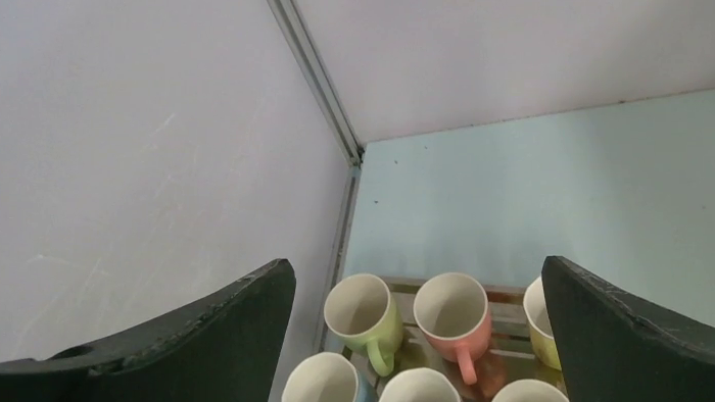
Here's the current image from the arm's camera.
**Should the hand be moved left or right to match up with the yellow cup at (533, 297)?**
Right

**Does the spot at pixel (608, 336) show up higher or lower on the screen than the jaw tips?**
Lower

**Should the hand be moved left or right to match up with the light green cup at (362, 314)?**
Left

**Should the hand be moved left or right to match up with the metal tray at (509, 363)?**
Right

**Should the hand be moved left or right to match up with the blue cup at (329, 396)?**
Left

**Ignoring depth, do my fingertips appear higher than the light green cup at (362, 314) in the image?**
Yes

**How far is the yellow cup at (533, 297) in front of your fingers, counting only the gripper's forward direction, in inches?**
5.7 in

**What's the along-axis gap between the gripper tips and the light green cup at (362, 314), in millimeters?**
184 mm

